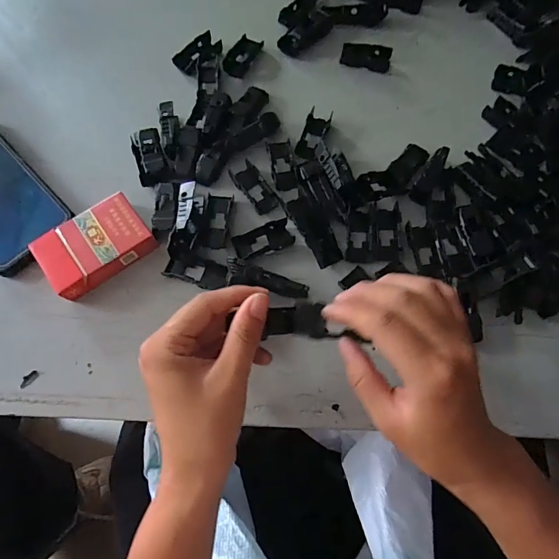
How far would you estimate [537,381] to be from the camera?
0.31 metres

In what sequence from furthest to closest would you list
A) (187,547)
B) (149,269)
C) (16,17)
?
(16,17), (149,269), (187,547)

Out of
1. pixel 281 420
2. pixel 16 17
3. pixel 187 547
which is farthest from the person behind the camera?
pixel 16 17

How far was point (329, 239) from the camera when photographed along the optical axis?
35.0cm

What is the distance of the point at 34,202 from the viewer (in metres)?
0.36

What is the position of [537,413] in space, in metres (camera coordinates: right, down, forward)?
(0.199, 0.103, 0.308)

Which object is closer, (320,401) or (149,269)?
(320,401)

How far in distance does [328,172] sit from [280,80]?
0.14 meters

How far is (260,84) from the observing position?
423mm

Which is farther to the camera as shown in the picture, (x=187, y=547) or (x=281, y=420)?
(x=281, y=420)

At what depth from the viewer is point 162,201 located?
1.184 feet

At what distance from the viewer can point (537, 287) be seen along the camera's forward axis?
330 millimetres

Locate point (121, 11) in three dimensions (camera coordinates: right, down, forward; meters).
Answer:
(-0.187, -0.316, 0.471)

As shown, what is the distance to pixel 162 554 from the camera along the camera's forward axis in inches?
8.20

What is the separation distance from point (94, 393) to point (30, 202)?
0.18 meters

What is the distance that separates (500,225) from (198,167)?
28.0 cm

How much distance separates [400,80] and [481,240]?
0.20m

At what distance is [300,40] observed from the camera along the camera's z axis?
43.6cm

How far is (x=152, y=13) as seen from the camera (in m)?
0.47

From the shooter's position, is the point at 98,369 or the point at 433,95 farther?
the point at 433,95

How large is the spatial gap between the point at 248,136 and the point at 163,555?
33.6cm

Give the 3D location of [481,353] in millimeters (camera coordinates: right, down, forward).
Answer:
(169, 62, 334)

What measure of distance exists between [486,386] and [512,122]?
265 millimetres
